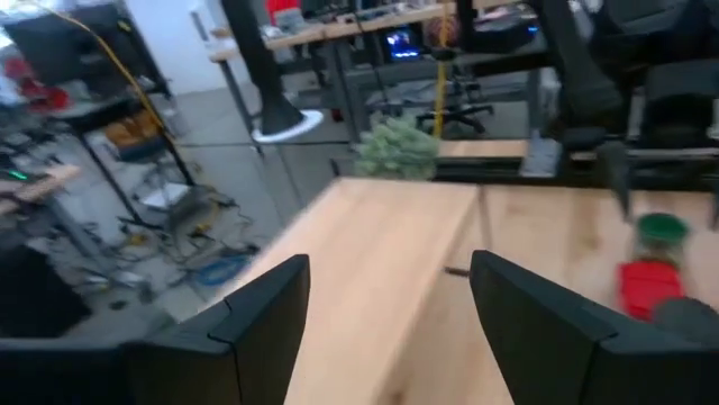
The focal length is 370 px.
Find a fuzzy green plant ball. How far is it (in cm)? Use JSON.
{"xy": [396, 149], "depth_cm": 62.1}
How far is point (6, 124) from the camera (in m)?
2.190
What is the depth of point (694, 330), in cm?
25.4
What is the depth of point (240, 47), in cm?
179.9
